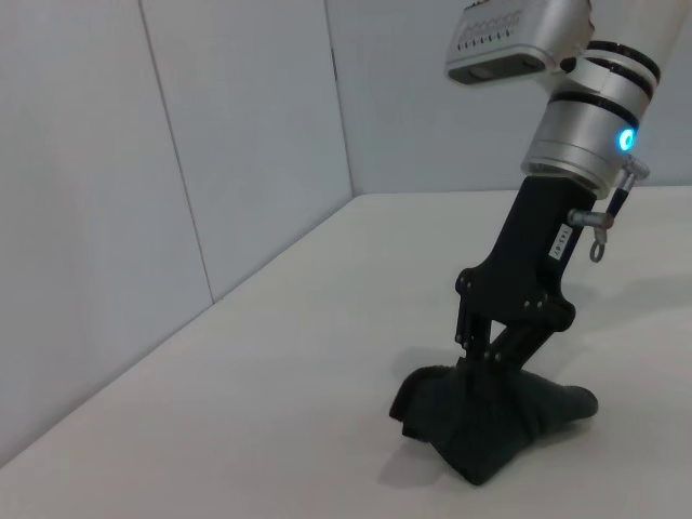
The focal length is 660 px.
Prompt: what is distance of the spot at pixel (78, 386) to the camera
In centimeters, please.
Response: 56.0 centimeters

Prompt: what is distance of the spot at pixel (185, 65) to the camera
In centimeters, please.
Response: 65.6 centimeters

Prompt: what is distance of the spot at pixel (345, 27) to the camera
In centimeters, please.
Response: 91.8 centimeters

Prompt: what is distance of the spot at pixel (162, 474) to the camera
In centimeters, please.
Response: 45.7 centimeters

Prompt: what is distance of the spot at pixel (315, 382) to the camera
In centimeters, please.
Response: 53.9 centimeters

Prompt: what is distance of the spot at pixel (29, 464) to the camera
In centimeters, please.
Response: 48.9 centimeters

